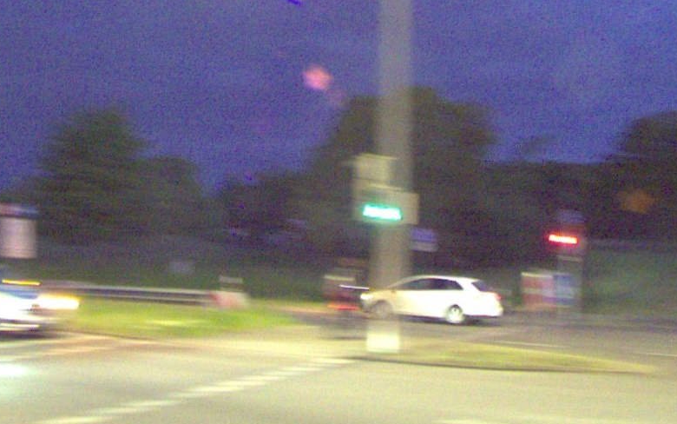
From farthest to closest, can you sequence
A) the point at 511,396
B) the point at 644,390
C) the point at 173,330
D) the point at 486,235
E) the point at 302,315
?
the point at 486,235 > the point at 302,315 > the point at 173,330 > the point at 644,390 > the point at 511,396

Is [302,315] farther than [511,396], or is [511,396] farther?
[302,315]

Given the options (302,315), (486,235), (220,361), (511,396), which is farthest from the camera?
(486,235)

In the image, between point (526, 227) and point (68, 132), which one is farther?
point (526, 227)

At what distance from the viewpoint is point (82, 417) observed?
7.86 metres

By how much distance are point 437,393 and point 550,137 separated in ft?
144

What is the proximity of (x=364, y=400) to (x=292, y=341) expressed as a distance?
685 cm

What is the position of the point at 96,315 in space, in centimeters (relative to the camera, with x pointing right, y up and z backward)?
(-548, -223, -1887)

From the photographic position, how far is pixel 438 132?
44.9m

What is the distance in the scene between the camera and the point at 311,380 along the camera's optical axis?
1141 cm

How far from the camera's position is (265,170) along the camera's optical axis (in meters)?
51.0

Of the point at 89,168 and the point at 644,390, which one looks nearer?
the point at 644,390

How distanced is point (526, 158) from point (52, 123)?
90.4ft

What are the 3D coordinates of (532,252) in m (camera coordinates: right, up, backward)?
(9.83, -2.09, -46.37)

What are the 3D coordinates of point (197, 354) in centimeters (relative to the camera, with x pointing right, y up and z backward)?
(-238, -230, -1428)

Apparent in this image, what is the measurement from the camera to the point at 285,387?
421 inches

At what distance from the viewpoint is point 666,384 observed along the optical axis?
12695 millimetres

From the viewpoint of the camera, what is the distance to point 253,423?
8.01 m

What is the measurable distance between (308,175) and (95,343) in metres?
33.4

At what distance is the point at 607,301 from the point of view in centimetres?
3570

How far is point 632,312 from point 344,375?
2306 cm

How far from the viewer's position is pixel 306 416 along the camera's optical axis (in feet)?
28.2

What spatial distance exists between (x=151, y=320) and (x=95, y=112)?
30196 millimetres
